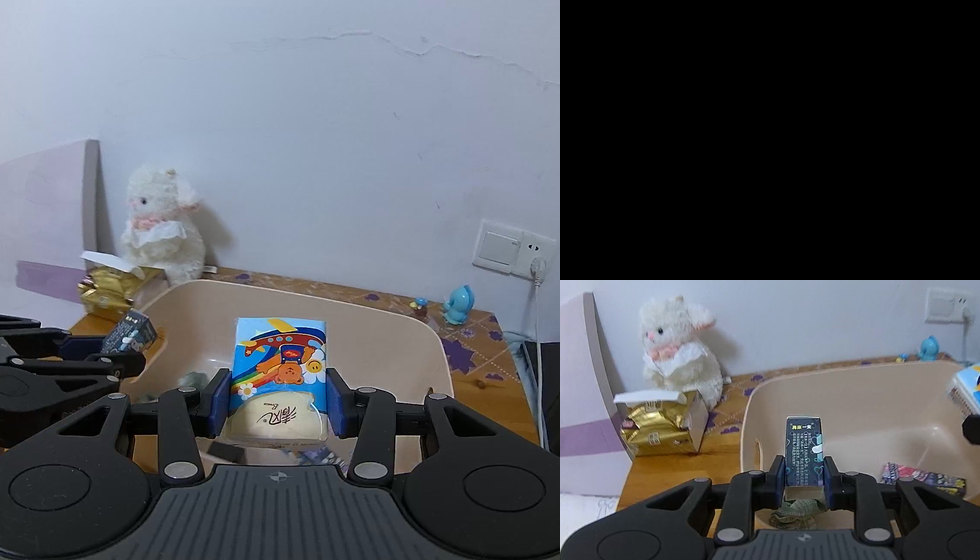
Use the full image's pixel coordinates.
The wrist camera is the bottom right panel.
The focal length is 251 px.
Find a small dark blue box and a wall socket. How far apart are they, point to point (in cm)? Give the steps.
Small dark blue box: pixel (804, 448), depth ≈ 14.5 cm
Wall socket: pixel (948, 306), depth ≈ 55.2 cm
Offset across the image ≈ 47.0 cm
Depth offset = 55.2 - 14.5 = 40.7 cm
Distance = √(offset across the image² + depth offset²) = √(47.0² + 40.7²) = 62.2 cm
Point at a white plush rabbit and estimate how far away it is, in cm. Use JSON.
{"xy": [680, 351], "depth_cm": 39.1}
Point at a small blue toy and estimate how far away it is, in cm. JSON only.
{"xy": [928, 349], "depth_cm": 53.4}
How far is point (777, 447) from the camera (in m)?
0.34
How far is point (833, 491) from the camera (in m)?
0.10
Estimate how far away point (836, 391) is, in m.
0.33
